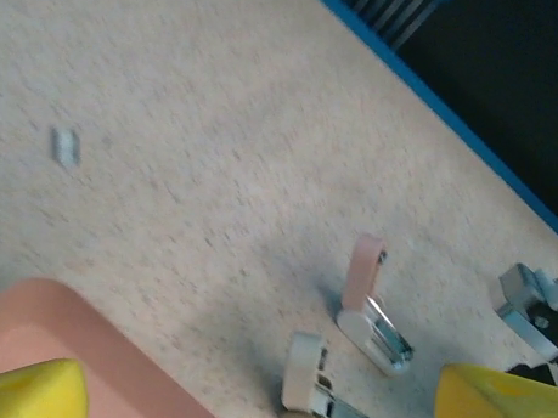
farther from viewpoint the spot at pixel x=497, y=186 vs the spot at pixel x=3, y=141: spot at pixel x=497, y=186
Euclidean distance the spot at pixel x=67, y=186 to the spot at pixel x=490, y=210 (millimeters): 452
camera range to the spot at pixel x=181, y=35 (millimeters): 420
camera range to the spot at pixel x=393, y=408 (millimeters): 327
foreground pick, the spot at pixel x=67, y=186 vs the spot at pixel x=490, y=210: spot at pixel x=67, y=186
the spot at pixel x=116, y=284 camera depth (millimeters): 268
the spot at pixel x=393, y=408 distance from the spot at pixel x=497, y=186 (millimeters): 358
